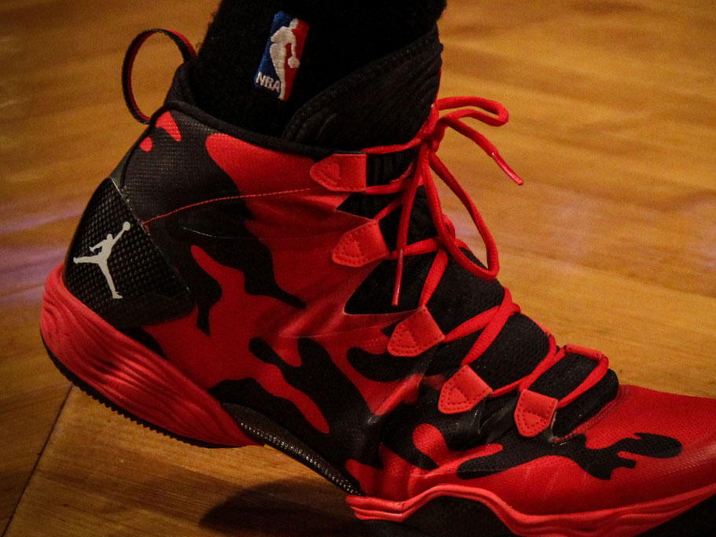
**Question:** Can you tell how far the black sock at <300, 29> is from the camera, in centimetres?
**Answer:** 66.2 centimetres

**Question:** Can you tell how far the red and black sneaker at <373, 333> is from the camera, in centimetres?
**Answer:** 70.8 centimetres

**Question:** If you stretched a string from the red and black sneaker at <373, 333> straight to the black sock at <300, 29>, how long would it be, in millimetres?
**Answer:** 139 millimetres

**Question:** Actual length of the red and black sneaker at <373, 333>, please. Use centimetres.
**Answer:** 30.9 centimetres

